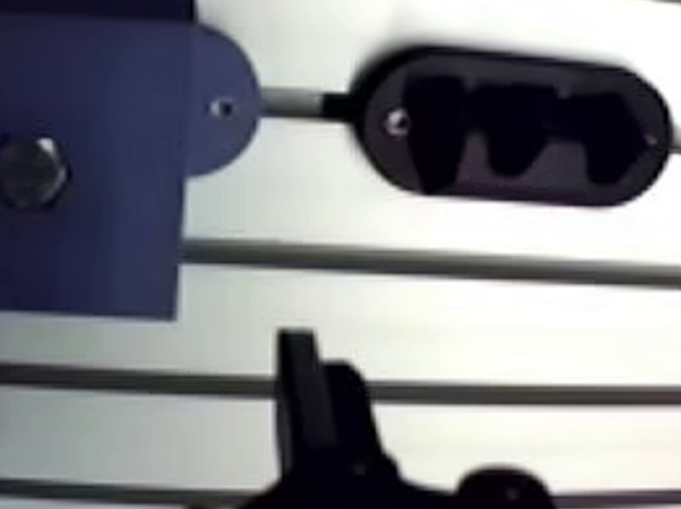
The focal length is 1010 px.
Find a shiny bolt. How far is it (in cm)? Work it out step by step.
Position in the image: (27, 168)
Opposite edges: (26, 140), (30, 208)
Span in the image = √((30 − 26)² + (208 − 140)²) = 68 px
Physical span ≈ 1.6 cm
Depth = focal length × physical span ÷ span in the image = 1010 × 1.6 ÷ 68 = 23.8 cm
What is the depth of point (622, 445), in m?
0.357
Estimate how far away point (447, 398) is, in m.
0.349
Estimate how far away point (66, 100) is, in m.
0.224
